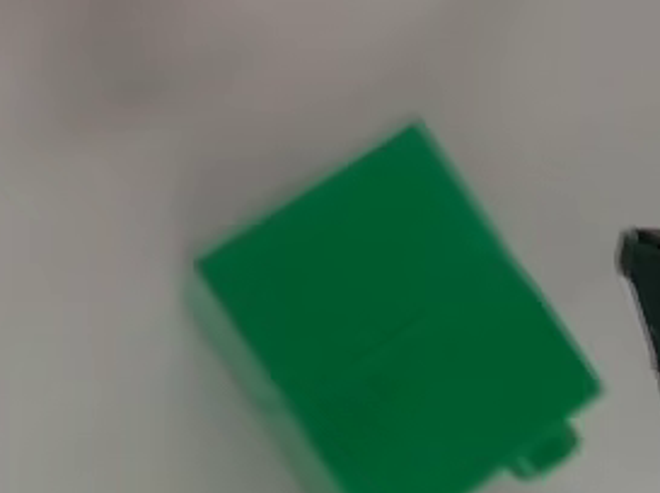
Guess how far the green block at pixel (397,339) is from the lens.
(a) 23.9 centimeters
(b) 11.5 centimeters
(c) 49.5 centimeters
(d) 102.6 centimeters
(b)
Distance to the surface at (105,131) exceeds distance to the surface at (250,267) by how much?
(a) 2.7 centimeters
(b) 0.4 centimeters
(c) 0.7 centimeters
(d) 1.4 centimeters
(a)
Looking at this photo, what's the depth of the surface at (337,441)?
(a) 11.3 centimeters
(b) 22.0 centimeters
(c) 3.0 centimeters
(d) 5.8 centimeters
(a)
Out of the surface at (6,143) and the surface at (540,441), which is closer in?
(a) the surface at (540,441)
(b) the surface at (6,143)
(a)
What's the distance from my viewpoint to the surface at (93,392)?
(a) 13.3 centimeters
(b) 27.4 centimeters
(a)
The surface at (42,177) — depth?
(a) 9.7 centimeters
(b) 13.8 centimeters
(b)
